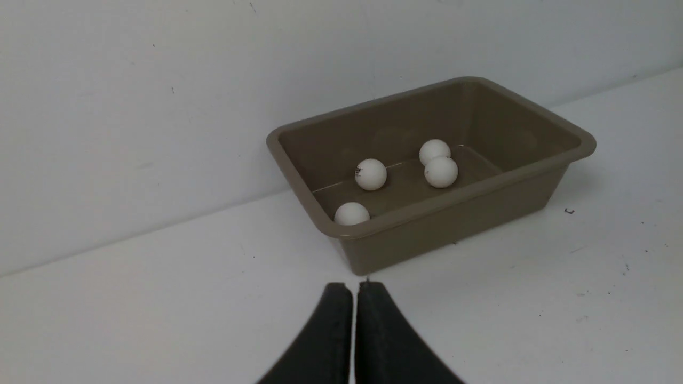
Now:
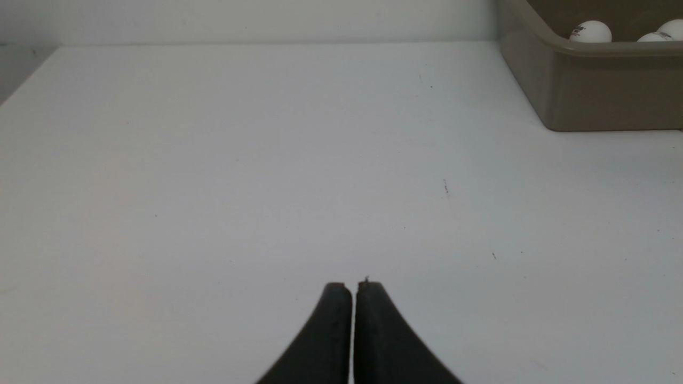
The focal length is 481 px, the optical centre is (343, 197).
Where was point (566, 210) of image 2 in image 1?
hidden
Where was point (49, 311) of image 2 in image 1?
out of view
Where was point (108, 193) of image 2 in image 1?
out of view
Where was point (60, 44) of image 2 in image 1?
out of view
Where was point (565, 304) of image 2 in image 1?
out of view
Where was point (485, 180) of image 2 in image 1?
hidden
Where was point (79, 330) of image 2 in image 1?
out of view
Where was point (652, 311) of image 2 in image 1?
out of view
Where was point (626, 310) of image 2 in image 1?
out of view
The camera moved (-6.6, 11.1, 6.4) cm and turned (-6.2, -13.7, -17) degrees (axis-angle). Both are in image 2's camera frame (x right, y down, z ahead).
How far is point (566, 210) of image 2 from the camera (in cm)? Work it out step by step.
In image 1: hidden, so can't triangulate
Estimated depth ≈ 34.7 cm
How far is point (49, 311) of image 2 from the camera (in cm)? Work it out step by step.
In image 1: out of view, so can't triangulate
Estimated depth ≈ 27.6 cm
